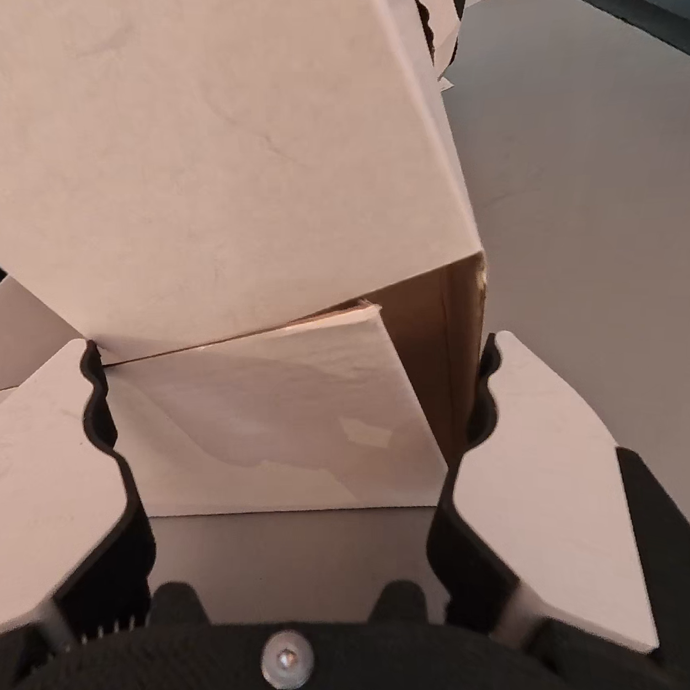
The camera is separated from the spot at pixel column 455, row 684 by 49 mm.
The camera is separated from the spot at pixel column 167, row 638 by 49 mm.
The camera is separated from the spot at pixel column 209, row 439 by 149 mm.
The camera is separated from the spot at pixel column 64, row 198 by 79 mm.
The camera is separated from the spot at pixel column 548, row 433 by 90 mm.
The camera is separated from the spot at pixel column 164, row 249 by 87 mm.
